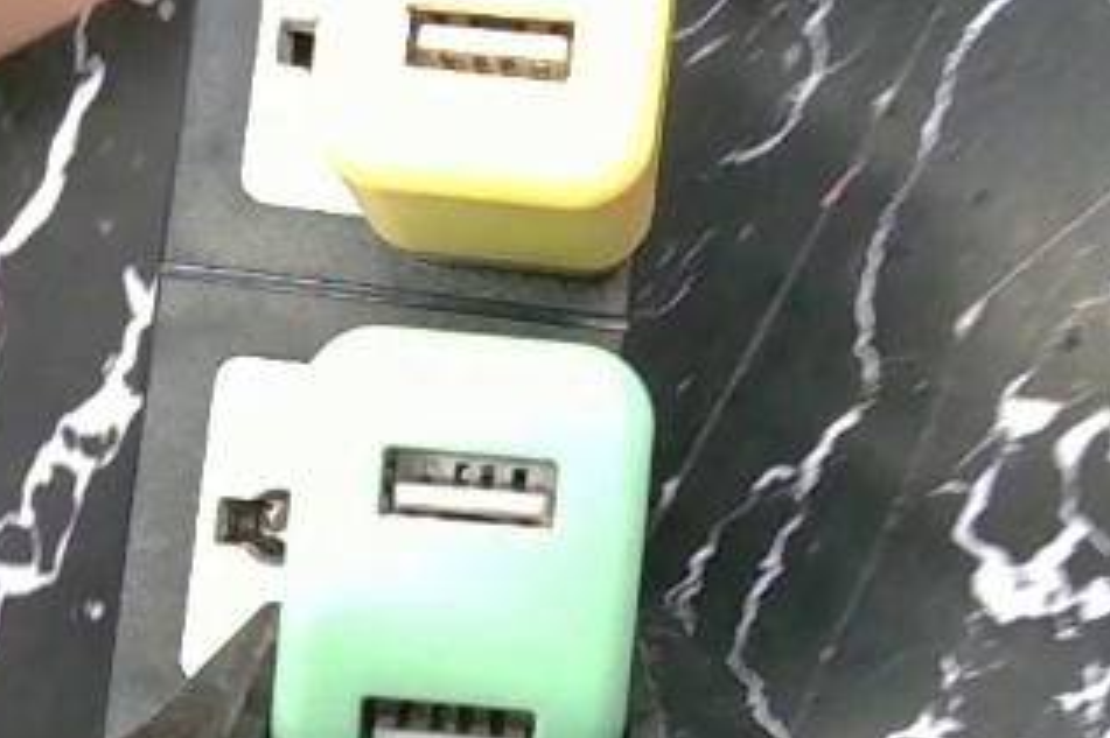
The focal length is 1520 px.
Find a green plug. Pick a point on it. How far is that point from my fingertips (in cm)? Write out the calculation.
Where the fingertips would meet: at (461, 636), depth ≈ 14.9 cm
Green plug: at (470, 456), depth ≈ 10.9 cm
Forward = object depth - fingertip depth = 10.9 - 14.9 = -4.0 cm
Right of the fingertips ≈ 0.3 cm
Down from the fingertips ≈ -1.8 cm
Total distance = sqrt(forward^2 + right^2 + down^2) = sqrt((-4.0)^2 + 0.3^2 + (-1.8)^2) = 4.4 cm
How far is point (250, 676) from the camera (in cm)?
12.0
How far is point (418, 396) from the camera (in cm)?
10.8
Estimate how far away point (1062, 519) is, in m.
0.264
